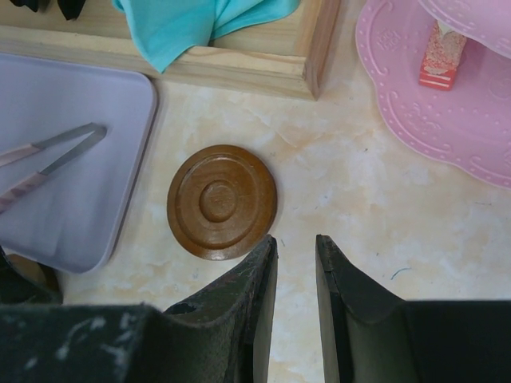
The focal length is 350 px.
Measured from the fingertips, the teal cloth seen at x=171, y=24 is 10.7 inches away.
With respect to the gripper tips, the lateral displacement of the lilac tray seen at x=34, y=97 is 12.8 inches left.
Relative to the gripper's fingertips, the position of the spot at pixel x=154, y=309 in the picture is lower.
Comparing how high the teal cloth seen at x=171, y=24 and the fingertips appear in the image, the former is higher.
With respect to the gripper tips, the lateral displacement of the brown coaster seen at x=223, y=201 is 2.9 inches left.
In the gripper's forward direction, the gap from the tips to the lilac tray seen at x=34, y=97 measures 10.9 inches.
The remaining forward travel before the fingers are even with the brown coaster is 4.9 inches.
